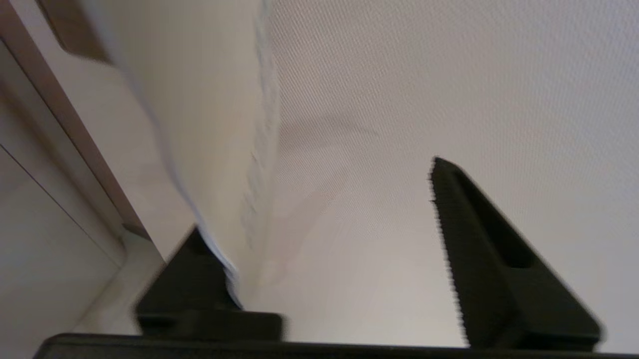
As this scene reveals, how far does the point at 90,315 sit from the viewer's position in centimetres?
82.4

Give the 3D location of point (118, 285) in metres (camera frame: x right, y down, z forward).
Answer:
(-0.548, 0.289, 0.867)

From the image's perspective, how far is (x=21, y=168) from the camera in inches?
20.75

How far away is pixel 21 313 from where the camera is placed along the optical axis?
24.36 inches

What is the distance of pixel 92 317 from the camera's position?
823mm

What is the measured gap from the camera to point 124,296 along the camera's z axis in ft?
2.81

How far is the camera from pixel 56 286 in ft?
2.25

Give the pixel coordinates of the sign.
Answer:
(210, 125)

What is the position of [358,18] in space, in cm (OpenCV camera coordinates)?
(2.0, -8.7, 17.3)

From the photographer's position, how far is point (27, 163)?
53.4cm

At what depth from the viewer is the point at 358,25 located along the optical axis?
17.3cm
